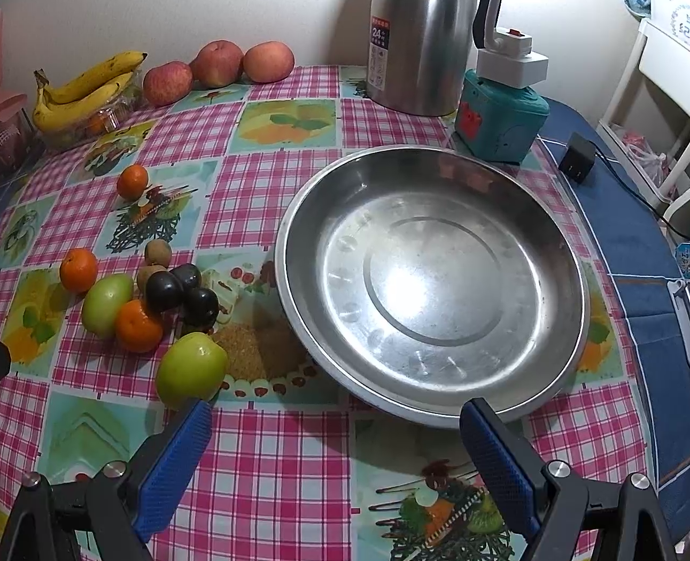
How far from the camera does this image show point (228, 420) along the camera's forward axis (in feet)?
0.60

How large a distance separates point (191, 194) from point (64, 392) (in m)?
0.21

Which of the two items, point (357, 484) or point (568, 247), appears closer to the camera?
point (357, 484)

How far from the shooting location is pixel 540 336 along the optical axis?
21.3cm

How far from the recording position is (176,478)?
7.2cm

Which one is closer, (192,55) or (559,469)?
(559,469)

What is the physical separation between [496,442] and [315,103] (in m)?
0.41

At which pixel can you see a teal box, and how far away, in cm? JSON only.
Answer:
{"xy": [501, 115], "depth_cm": 26.7}

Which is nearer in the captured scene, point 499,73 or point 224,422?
point 224,422

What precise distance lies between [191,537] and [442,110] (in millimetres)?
488

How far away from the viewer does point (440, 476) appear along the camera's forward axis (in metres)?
0.16

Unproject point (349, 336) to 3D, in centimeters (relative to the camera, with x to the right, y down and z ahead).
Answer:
(0.3, 3.7, 21.4)

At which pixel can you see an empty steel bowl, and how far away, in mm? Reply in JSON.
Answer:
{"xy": [434, 281], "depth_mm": 241}

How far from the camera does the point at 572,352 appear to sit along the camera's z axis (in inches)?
7.02

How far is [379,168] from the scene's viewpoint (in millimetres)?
274

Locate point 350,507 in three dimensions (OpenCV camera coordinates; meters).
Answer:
(0.004, 0.126, 0.152)

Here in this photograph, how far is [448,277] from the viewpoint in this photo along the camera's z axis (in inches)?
9.58

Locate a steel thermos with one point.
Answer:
[424, 29]

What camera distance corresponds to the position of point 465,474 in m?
0.16

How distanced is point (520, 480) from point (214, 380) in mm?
164
